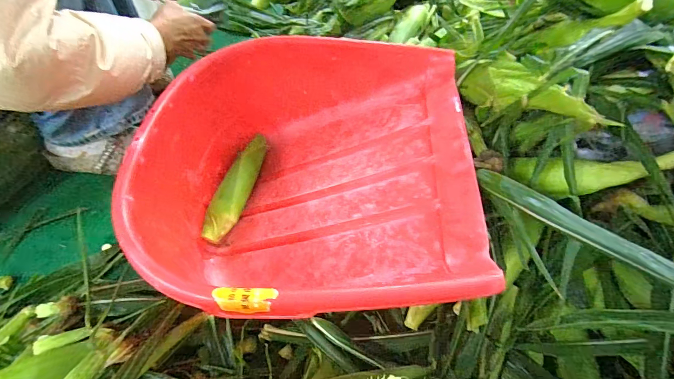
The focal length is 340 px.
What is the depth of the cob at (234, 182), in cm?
64.3
